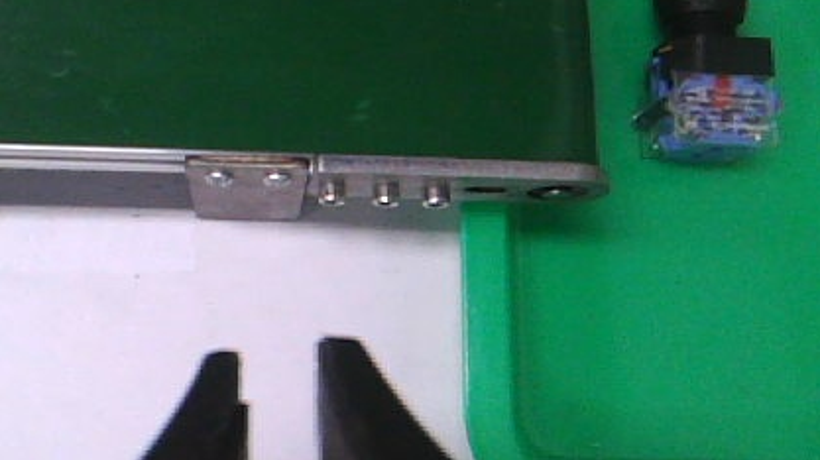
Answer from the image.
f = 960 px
Left or right of the gripper: the green tray at column 689, row 341? Reply in plain English.
Answer: Right, judging by the image.
what is distance of the green tray at column 689, row 341 to the camera
Give it in centimeters. Reply in plain English.
Answer: That's 31.0 cm.
